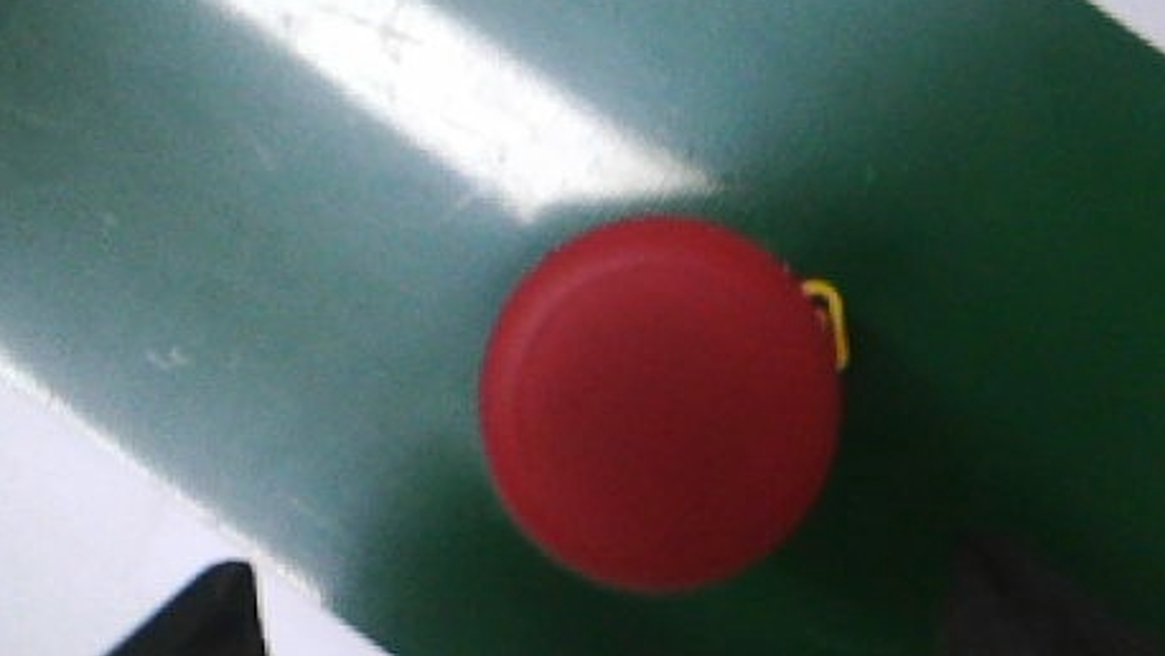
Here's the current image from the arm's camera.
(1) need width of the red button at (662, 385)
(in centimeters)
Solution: roughly 4.2 centimeters
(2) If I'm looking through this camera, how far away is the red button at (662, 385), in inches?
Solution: 5.6 inches.
